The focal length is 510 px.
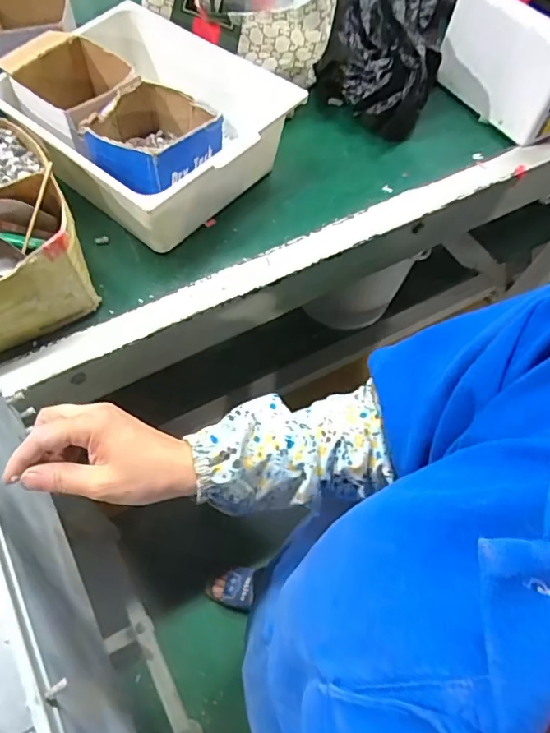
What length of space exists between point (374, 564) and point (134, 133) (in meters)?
0.663

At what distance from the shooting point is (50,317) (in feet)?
1.926

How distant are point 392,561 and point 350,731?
0.070 metres

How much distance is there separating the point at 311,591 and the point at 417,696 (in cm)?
7.8

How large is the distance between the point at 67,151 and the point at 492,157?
61.2cm

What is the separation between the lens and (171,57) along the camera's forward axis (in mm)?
773

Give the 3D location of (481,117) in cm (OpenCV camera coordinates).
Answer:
(30.7, -38.5, 83.8)

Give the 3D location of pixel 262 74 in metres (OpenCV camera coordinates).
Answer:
(-0.023, -0.399, 0.695)

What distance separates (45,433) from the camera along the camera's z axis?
318 mm

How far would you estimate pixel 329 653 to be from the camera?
24.7 cm

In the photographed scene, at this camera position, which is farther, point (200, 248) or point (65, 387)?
point (200, 248)

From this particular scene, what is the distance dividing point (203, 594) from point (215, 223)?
87.5 centimetres

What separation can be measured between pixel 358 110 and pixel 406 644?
776 millimetres

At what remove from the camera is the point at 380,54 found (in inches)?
31.65

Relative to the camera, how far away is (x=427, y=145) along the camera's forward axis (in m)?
0.820

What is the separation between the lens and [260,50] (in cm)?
79.3

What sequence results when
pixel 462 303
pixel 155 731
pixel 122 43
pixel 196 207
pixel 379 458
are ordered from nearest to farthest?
1. pixel 379 458
2. pixel 196 207
3. pixel 122 43
4. pixel 155 731
5. pixel 462 303

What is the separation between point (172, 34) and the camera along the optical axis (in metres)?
0.749

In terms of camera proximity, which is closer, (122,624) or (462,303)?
(122,624)

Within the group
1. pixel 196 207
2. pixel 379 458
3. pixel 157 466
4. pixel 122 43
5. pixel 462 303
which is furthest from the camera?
pixel 462 303

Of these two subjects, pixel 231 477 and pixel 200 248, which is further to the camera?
pixel 200 248

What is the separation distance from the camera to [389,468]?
38.0 centimetres

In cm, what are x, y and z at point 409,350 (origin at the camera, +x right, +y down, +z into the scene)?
(9.1, -1.2, 38.5)
